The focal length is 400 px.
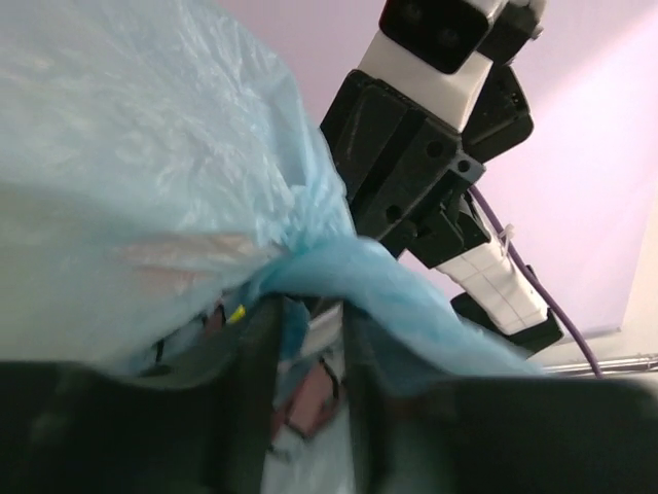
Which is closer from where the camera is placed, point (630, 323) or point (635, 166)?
point (635, 166)

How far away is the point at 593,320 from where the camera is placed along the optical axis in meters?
0.937

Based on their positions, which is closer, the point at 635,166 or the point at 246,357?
the point at 246,357

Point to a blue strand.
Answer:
(411, 309)

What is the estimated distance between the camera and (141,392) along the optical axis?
4.2 centimetres

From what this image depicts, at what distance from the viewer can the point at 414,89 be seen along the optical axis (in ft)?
0.614

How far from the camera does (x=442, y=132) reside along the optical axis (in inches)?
6.79

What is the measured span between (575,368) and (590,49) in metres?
0.662

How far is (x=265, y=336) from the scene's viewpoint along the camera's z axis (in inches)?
4.12

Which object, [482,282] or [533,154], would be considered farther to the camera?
[533,154]

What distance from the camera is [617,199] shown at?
0.814 m

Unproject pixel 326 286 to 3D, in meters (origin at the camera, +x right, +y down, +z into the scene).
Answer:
(0.000, 0.011, 0.118)

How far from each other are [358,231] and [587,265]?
0.896m

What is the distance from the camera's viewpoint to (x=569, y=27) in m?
0.685

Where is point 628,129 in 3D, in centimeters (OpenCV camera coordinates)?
(57.2, -22.9, 75.5)

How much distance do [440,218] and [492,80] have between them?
0.095 m

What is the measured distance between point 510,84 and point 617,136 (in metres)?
0.703

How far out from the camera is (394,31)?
0.578ft
